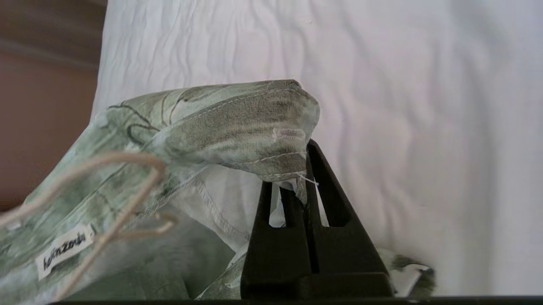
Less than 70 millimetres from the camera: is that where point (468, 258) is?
No.
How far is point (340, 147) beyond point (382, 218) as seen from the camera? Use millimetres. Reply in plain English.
Depth-wise, point (340, 147) exceeds point (382, 218) by 36 millimetres.
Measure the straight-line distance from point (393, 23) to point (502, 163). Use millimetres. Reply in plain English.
The segment joining point (393, 23) and point (502, 163) has a length of 130 millimetres.
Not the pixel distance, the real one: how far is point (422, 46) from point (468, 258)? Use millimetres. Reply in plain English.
Point (422, 46) and point (468, 258) are 152 millimetres apart.
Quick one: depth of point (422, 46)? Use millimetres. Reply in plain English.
In this image, the depth of point (422, 46) is roughly 201 millimetres.
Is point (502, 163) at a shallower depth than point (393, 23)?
Yes.
